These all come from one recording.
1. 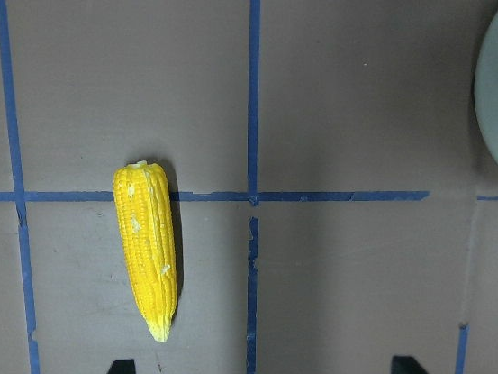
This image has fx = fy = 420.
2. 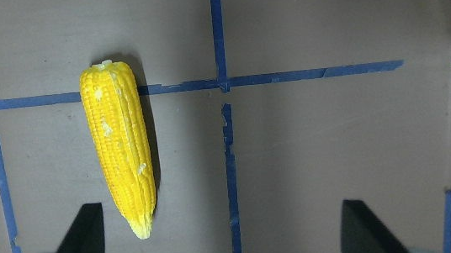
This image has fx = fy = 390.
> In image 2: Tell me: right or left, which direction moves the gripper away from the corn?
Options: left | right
right
